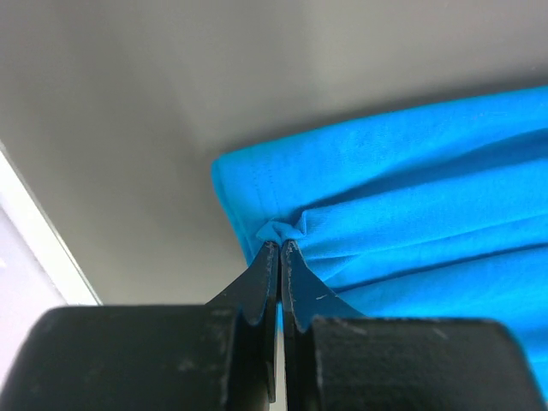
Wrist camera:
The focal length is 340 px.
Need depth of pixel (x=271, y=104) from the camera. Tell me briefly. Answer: From the viewpoint of this photo, pixel (x=271, y=104) is 139 millimetres away.
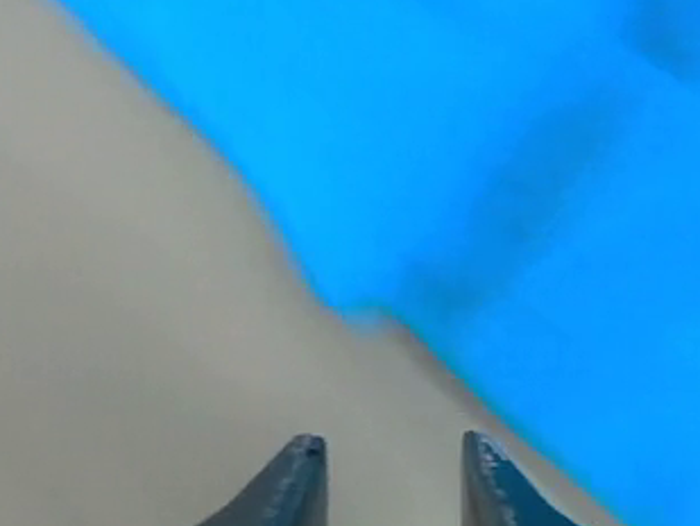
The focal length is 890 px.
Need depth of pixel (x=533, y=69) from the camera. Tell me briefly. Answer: From the viewpoint of this photo, pixel (x=533, y=69) is 216 millimetres away.
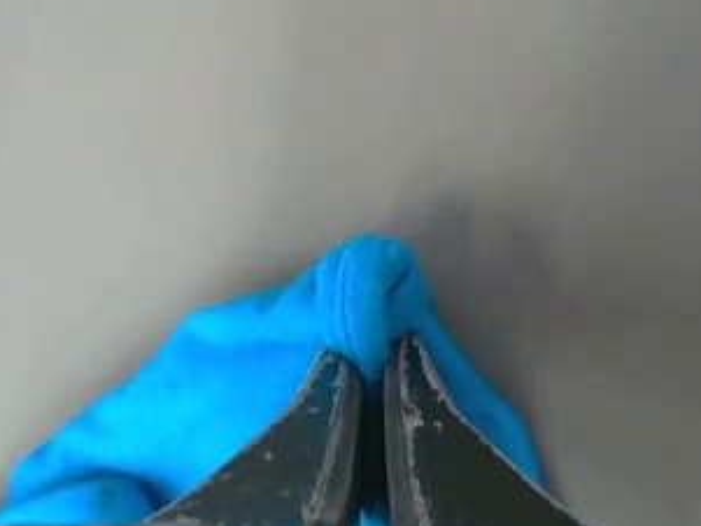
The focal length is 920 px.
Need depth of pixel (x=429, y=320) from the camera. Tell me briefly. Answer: From the viewpoint of this photo, pixel (x=429, y=320) is 141 millimetres away.
